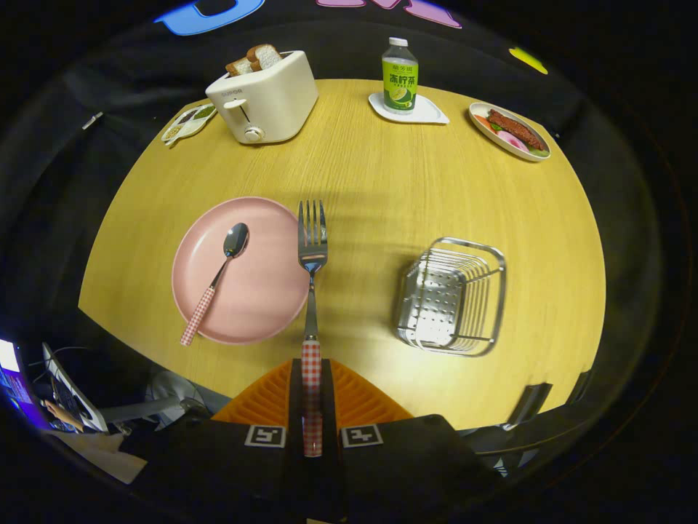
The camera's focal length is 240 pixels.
range to the white toaster @ 264,97: 0.237 m
range to the spoon @ 218,280: 0.264 m
farther from camera (the fork @ 313,247 vs the small dish @ 187,123): The small dish
distance from camera to the round wooden table @ 389,180: 0.315 m
range to the pink plate @ 264,306: 0.258 m
